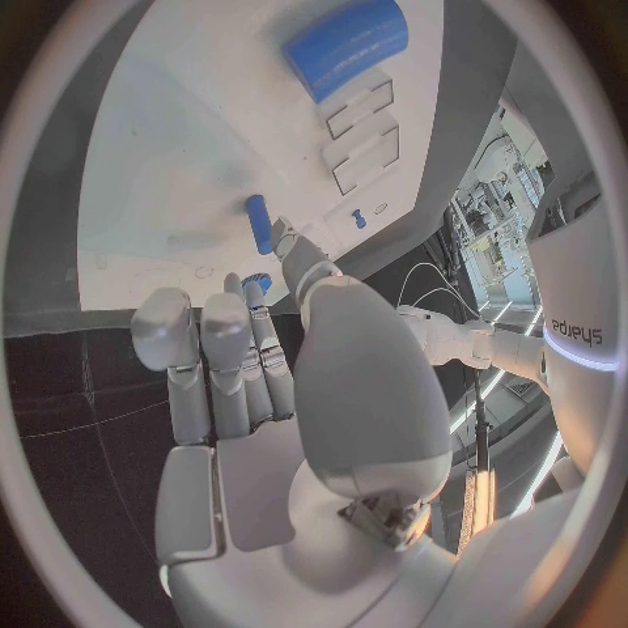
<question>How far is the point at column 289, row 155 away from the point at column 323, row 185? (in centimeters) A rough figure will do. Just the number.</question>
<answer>5</answer>
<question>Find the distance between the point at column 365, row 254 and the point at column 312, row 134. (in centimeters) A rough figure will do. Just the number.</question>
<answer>37</answer>
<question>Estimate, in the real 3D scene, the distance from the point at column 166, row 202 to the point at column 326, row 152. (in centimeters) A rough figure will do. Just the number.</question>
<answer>13</answer>
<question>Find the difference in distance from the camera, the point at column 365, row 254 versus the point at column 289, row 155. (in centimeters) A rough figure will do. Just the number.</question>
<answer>32</answer>
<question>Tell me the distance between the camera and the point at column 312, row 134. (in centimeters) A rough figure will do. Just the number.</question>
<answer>11</answer>
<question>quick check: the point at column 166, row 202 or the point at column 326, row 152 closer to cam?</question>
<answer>point at column 166, row 202</answer>
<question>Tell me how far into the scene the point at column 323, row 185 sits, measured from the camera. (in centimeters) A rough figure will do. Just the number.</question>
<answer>16</answer>
